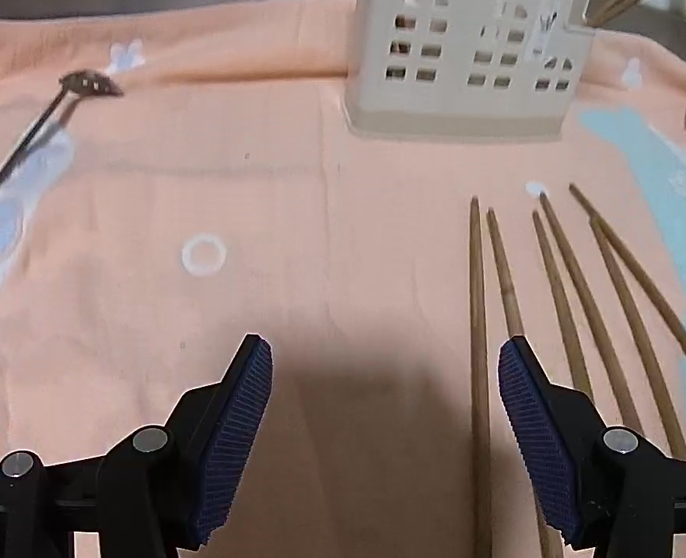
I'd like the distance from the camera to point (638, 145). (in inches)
15.6 in.
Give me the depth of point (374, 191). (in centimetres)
30.2 cm.
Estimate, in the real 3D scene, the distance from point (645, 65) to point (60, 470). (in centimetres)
63.3 cm.
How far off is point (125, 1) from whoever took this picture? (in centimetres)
34.5 cm.
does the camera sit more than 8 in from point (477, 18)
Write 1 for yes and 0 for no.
1
